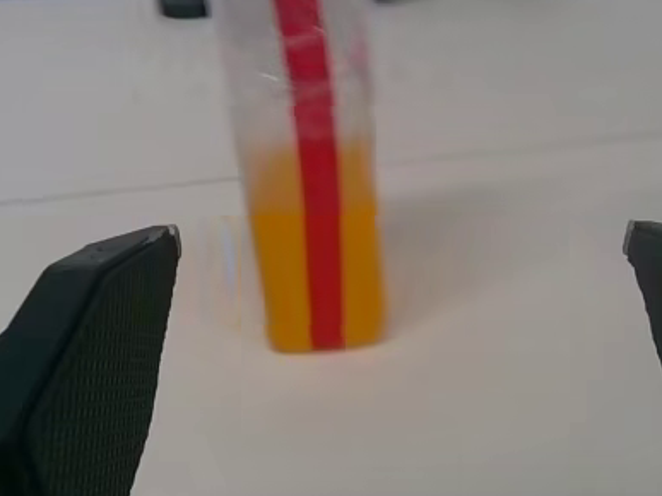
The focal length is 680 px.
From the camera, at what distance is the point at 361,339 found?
8.98 inches

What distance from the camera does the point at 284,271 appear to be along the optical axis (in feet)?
0.694

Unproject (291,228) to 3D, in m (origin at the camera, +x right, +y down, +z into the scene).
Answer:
(-0.012, -0.006, 0.202)

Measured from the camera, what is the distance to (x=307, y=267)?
0.690 feet

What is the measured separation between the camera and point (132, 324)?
8.3 cm

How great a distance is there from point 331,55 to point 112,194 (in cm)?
17.6

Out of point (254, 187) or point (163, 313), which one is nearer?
point (163, 313)

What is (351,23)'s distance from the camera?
0.169 m

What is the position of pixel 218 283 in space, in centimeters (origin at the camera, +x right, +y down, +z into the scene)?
(-4.3, 1.3, 25.9)

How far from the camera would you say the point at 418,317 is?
238mm

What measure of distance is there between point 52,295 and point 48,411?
0.015 metres

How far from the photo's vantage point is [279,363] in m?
0.227

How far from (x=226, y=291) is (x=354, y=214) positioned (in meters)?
0.076

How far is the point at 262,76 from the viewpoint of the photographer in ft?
0.576

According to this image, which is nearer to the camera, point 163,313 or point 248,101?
point 163,313

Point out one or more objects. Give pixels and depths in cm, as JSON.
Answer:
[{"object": "drink", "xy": [312, 264], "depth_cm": 21.0}]

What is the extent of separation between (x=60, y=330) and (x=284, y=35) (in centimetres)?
12.0

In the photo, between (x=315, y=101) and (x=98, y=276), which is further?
(x=315, y=101)
